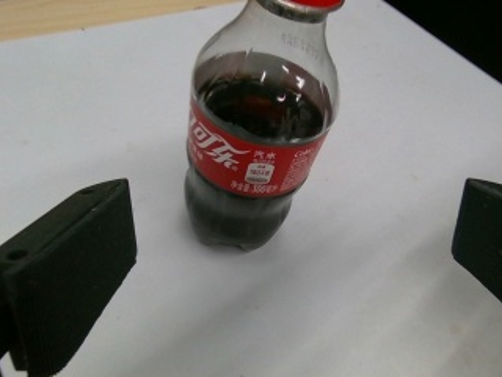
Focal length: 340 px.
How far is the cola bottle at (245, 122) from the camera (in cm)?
13.7
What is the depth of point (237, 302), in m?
0.19
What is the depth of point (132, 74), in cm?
27.6
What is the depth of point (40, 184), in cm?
20.2
